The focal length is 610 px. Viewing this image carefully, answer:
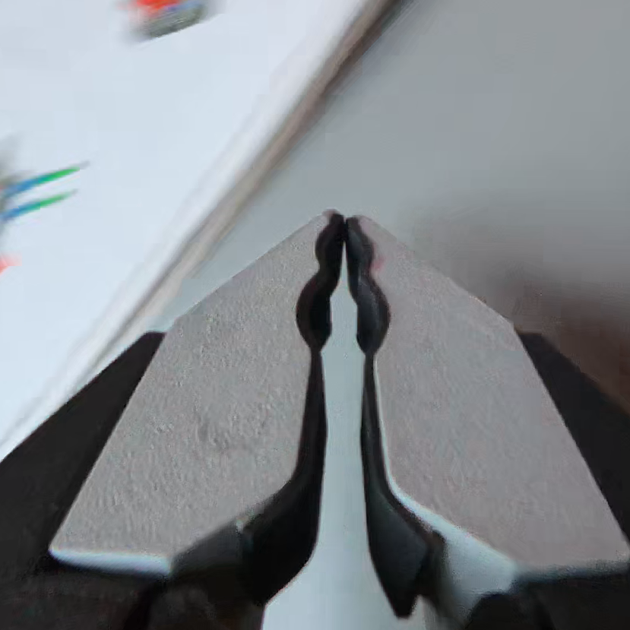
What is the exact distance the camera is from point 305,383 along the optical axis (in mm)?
89

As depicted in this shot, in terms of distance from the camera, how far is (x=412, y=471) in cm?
7.5

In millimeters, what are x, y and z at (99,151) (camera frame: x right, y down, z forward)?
(-73, -56, 209)

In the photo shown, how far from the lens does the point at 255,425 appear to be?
0.268 ft

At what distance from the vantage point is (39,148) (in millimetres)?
215

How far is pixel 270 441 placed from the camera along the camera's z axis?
0.08 m

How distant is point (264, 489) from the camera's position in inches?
2.89

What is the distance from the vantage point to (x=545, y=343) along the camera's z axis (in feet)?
0.30

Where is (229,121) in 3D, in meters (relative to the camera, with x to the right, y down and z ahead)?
(-0.027, -0.063, 0.196)

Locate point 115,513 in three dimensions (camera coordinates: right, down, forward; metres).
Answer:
(-0.022, 0.022, 0.072)

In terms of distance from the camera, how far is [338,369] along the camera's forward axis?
0.18 meters

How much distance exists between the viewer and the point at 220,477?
7.5 cm
